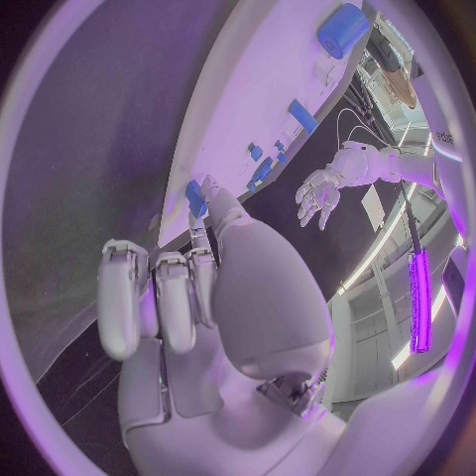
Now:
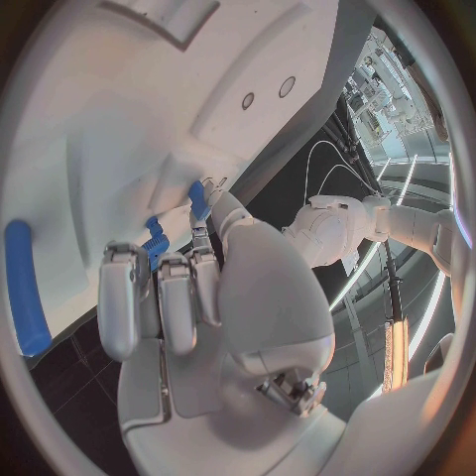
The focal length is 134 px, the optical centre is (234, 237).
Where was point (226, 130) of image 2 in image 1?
[310, 103]
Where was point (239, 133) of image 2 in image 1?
[311, 105]
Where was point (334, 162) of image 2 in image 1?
[354, 124]
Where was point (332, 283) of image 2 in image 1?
[361, 238]
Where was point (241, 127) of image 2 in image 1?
[313, 102]
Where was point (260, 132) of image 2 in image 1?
[316, 105]
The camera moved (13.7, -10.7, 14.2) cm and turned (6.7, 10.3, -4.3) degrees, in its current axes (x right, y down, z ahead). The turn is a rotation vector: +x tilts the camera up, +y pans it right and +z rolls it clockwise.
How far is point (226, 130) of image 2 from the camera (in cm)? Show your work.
Match in image 1: (310, 103)
Lens distortion: too large to triangulate
Estimated depth ≈ 10.3 cm
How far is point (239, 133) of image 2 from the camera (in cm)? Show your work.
Match in image 1: (311, 105)
Lens distortion: too large to triangulate
Estimated depth ≈ 11.9 cm
